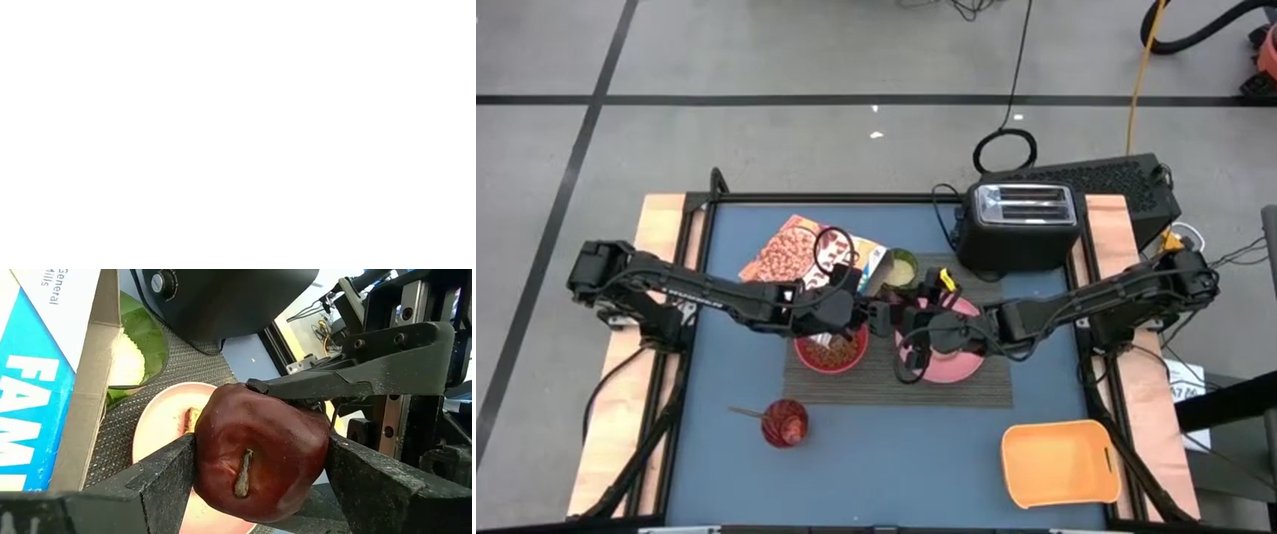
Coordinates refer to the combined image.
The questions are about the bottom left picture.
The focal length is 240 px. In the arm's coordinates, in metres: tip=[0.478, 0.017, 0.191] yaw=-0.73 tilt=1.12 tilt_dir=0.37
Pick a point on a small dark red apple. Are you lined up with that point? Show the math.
Small dark red apple: pixel (258, 453)
Where the gripper would land if lowered vertically: (260, 445)
Offset right in the image ≈ -0.010 m
Offset up in the image ≈ -0.009 m
Image right, in the arm's axes = (cos(yaw), sin(yaw)) = (cos(-0.73), sin(-0.73)) = (0.745, -0.667)
Image up, in the arm's axes = (-sin(yaw), cos(yaw)) = (0.667, 0.745)
Move = offset right × image right + offset up × image up = -0.010 × (0.745, -0.667) + (-0.009) × (0.667, 0.745) = (-0.013, 0.000) m
Target = tip + move = (0.478, 0.017) + (-0.013, 0.000) = (0.465, 0.017) m
Distance to move = √((-0.013)² + 0.000²) = 0.013 m
Lined up (within 0.02 m)? 0.013 < 0.02, so yes
